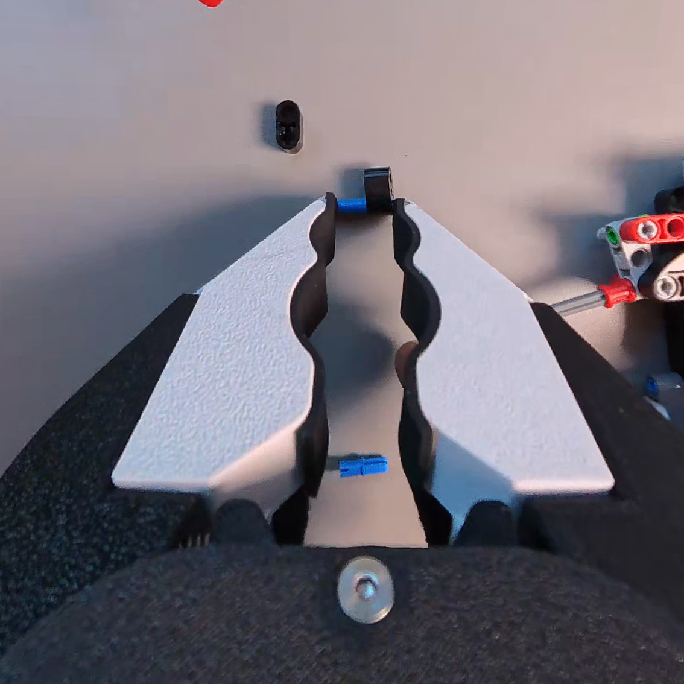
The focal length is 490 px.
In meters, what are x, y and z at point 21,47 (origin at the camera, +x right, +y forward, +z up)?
(-0.107, 0.151, 0.100)

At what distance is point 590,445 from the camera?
70mm

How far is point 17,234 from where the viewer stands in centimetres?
16.4

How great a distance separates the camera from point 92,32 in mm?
148

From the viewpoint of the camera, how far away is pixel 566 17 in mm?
136

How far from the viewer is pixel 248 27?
0.474 feet

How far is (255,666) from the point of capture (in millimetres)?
52

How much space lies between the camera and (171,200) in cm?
15.8

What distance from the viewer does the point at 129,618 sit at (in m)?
0.055

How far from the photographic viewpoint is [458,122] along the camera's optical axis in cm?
14.6

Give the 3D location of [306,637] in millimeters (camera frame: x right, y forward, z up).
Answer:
(-3, 53, -27)

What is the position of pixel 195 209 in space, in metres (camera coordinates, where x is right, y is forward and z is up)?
(-0.048, 0.158, 0.046)
